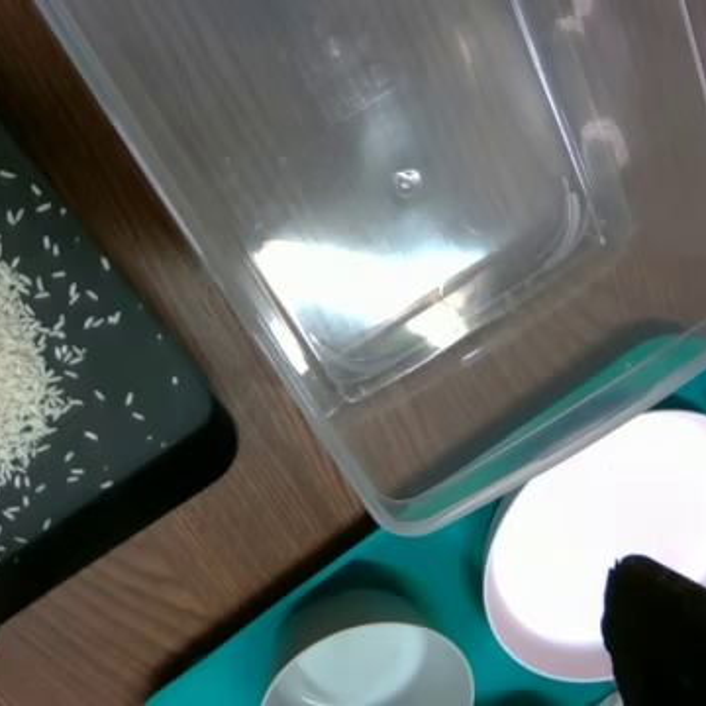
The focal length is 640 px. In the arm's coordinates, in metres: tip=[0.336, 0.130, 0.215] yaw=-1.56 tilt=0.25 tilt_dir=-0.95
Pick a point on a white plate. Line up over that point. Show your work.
White plate: pixel (657, 493)
Spot straight below the gripper: (207, 282)
Gap right in the image ≈ 0.267 m
Gap up in the image ≈ -0.136 m
Image right, in the arm's axes = (cos(yaw), sin(yaw)) = (cos(-1.56), sin(-1.56)) = (0.011, -1.000)
Image up, in the arm's axes = (-sin(yaw), cos(yaw)) = (1.000, 0.011)
Move = gap right · image right + gap up · image up = 0.267 · (0.011, -1.000) + (-0.136) · (1.000, 0.011) = (-0.133, -0.268) m
Target = tip + move = (0.336, 0.130) + (-0.133, -0.268) = (0.203, -0.138) m
Length of the move = √((-0.133)² + (-0.268)²) = 0.299 m
Lined up before the move (within 0.02 m)? 0.299 ≥ 0.02, so no
